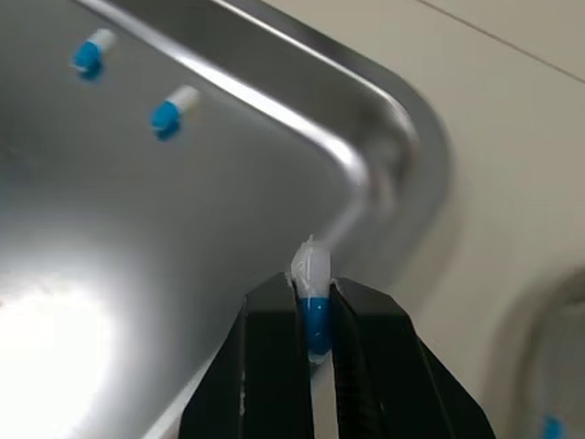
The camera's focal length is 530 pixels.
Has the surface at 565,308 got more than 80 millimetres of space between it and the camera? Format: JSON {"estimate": true}
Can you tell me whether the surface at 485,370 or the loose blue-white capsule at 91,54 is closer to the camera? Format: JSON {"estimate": "surface at 485,370"}
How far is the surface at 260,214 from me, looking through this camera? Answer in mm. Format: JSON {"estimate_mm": 200}
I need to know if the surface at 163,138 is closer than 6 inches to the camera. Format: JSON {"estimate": false}
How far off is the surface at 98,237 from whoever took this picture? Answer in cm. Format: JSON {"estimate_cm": 18.6}
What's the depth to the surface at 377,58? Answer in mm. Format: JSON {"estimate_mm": 251}
